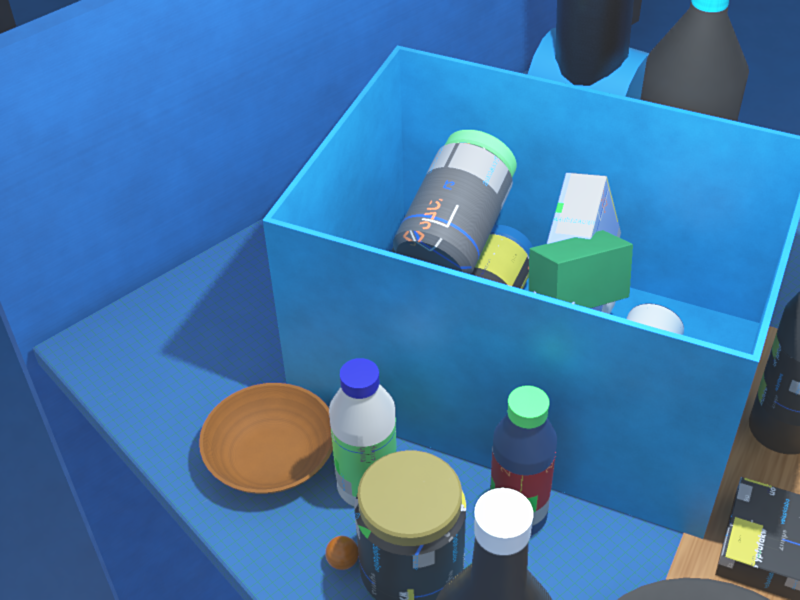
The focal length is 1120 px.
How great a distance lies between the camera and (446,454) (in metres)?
0.984

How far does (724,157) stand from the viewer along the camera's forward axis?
0.967 metres

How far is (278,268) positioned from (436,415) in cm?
18.4

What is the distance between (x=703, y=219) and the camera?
1.021m

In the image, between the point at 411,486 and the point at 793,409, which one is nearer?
the point at 411,486

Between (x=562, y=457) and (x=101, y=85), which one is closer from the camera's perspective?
(x=562, y=457)

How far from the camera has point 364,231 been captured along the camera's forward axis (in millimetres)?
1077

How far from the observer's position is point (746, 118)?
2.590m

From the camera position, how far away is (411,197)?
3.785ft

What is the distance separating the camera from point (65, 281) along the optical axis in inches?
42.45

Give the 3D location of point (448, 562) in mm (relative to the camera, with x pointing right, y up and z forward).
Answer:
(36, -196, 841)

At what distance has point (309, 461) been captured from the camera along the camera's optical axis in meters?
0.974

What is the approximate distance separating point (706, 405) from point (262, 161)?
55.9 centimetres

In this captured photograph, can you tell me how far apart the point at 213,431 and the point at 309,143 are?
0.366 meters

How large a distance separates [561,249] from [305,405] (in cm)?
27.3

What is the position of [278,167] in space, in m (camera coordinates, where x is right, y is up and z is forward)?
(-0.129, 0.141, 1.193)

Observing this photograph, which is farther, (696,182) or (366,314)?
(696,182)
